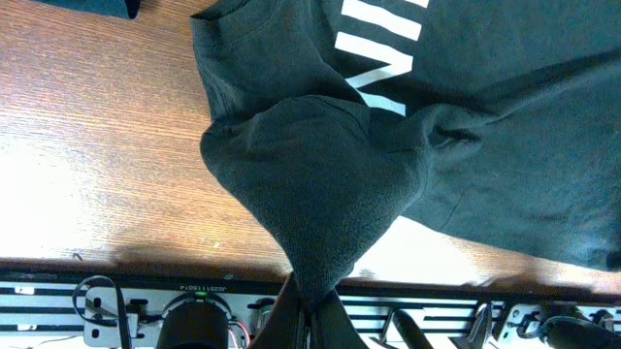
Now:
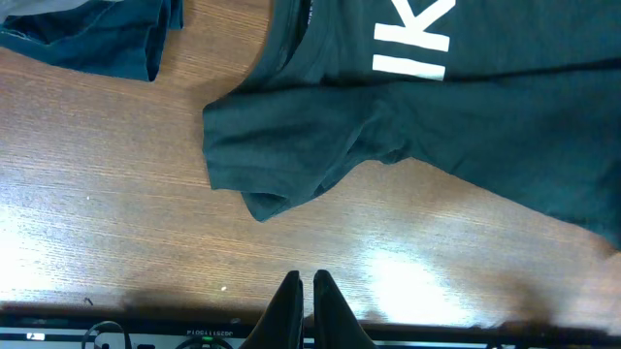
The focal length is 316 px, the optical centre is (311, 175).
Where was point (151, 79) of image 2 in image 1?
[132, 16]
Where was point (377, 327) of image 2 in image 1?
[372, 284]
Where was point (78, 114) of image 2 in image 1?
[51, 56]
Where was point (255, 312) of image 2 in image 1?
[249, 269]
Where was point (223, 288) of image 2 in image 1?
[216, 244]
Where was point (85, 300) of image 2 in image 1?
[74, 255]
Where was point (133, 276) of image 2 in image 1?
[122, 232]
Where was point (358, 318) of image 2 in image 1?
[352, 275]
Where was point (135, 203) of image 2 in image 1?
[120, 155]
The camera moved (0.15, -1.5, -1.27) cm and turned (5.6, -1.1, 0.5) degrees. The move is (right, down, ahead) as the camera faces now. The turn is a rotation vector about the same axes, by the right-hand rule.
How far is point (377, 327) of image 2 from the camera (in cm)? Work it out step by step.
Same point in image 1: (372, 284)
Lens distortion: small
With the camera's turn undone = (372, 284) rotated by (-5.6, 1.1, -0.5) degrees = (382, 320)
Parallax in y = 320 - 327 = -7 px, too small to triangulate
Depth by eye ≈ 38.3 cm
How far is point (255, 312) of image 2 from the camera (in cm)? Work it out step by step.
Same point in image 1: (249, 269)
Lens distortion: small
With the camera's turn undone = (249, 269) rotated by (-5.6, 1.1, -0.5) degrees = (254, 304)
Parallax in y = 304 - 312 = -8 px, too small to triangulate
Depth by eye ≈ 34.4 cm
